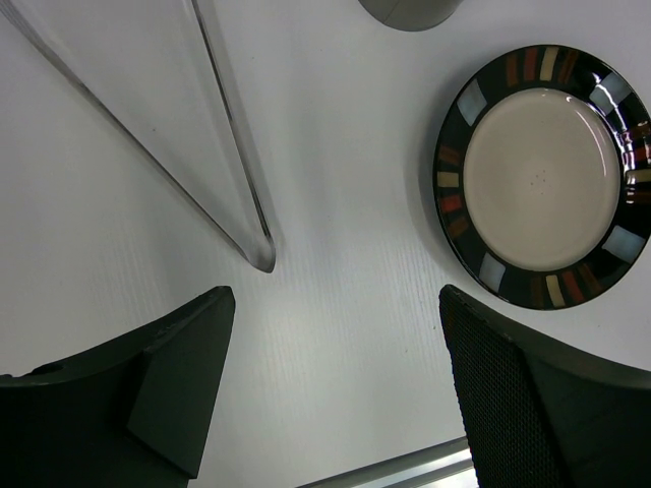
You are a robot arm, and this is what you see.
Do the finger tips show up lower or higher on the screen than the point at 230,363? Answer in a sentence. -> The finger tips are higher in the picture.
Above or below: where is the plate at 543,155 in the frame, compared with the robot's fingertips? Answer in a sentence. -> In the frame, the plate at 543,155 is above the robot's fingertips.
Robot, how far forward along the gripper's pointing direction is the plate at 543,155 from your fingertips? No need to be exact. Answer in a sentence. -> Measured along the approach axis, the fingertips are short of the plate at 543,155 by 20 centimetres.
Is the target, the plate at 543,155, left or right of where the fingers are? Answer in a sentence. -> In this image, the plate at 543,155 sits on the gripper's right.
